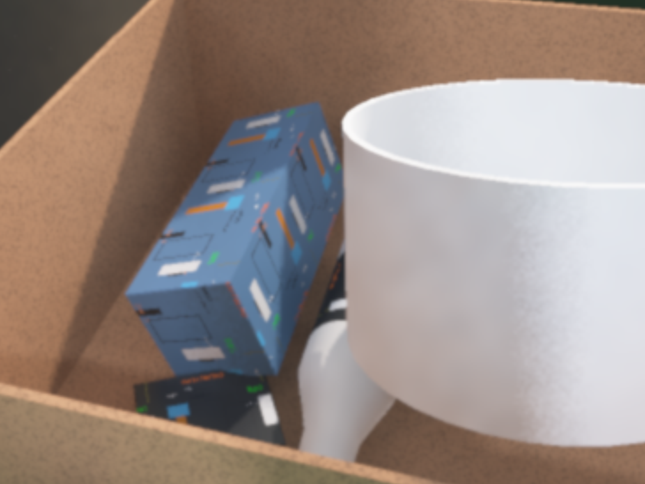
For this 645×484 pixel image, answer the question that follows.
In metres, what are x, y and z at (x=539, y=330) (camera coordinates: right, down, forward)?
(0.086, 0.035, 0.303)

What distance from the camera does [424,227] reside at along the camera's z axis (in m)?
0.312

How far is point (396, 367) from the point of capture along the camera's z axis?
0.350 meters

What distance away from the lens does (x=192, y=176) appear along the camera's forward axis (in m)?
0.660

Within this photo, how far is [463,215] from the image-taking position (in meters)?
0.298

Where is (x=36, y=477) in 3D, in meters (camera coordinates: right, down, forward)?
(-0.117, 0.096, 0.293)

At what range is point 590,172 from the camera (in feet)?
1.522

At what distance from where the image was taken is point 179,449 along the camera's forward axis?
253mm

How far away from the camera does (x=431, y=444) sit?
44.9cm

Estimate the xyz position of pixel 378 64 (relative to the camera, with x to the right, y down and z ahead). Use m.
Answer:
(0.041, -0.132, 0.584)

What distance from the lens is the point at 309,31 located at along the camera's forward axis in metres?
0.580

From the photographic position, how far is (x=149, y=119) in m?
0.555
